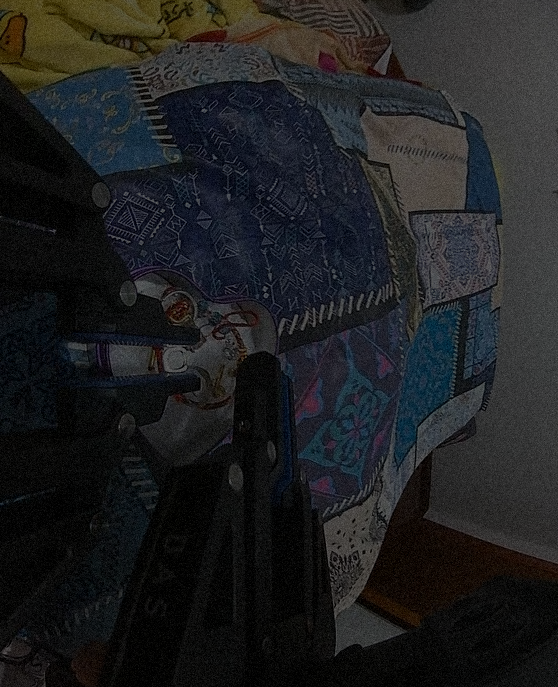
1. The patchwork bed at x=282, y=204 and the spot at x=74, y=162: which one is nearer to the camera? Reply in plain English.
The spot at x=74, y=162 is nearer.
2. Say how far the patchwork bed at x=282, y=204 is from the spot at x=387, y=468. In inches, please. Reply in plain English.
Estimated: 14.3 inches.
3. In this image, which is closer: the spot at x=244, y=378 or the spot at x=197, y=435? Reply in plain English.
Closer: the spot at x=244, y=378
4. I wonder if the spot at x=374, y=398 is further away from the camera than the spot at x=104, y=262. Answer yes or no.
yes
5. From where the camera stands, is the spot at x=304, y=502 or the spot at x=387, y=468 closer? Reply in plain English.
Closer: the spot at x=304, y=502
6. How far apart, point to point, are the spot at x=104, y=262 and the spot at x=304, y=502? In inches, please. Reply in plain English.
Estimated: 4.3 inches.
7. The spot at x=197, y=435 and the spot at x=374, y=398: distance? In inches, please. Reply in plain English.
It's about 7.2 inches.
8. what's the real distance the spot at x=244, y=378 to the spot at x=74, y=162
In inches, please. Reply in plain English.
Roughly 4.1 inches in a straight line.
